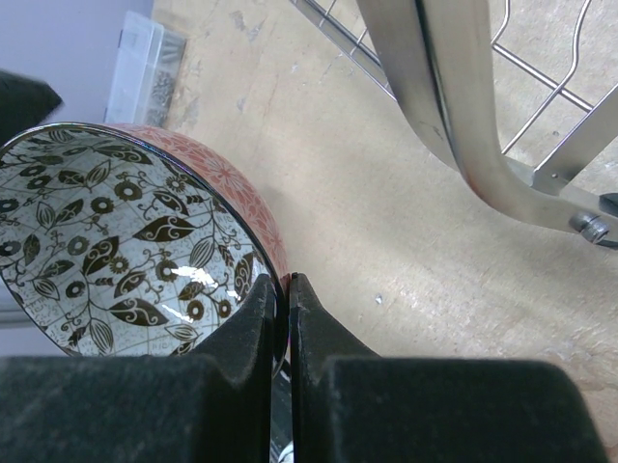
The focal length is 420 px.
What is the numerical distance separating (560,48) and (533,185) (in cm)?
14.6

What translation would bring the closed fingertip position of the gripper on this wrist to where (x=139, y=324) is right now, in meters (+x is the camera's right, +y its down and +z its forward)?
(-0.067, 0.024, 0.035)

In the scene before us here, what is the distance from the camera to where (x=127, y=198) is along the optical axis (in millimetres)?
174

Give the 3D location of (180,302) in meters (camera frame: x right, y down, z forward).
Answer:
(-0.060, 0.033, 0.190)

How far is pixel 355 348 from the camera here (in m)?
0.082

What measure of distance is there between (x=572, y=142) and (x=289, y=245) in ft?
0.798

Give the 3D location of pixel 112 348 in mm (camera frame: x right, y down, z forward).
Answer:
(-86, 51, 176)

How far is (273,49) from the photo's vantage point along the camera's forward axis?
386 mm

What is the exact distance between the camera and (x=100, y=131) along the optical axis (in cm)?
12.8

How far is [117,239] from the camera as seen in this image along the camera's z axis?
0.180 m

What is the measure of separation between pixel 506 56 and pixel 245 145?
0.823 feet

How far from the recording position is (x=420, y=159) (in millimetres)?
264

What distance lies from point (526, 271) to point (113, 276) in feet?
0.652

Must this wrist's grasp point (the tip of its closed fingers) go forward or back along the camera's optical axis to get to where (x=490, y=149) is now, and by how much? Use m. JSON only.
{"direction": "back", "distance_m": 0.071}

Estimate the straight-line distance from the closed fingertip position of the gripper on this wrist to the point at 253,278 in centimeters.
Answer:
3.1

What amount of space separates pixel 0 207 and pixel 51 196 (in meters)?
0.017

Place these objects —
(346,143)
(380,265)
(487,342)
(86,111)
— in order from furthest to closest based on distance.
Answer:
(86,111) → (346,143) → (380,265) → (487,342)

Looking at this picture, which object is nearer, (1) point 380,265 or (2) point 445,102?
(2) point 445,102

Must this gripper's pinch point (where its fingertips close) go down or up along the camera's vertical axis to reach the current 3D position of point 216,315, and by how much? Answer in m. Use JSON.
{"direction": "down", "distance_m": 0.020}

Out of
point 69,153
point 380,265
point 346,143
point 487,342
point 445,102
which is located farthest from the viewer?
point 346,143

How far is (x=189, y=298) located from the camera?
0.189 meters

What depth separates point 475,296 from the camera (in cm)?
23.3

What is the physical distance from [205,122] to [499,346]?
38.8 centimetres

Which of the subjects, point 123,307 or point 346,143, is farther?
point 346,143

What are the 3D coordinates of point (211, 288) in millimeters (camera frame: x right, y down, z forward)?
(-44, 26, 188)

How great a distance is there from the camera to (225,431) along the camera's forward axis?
44 millimetres

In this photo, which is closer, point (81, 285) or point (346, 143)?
point (81, 285)
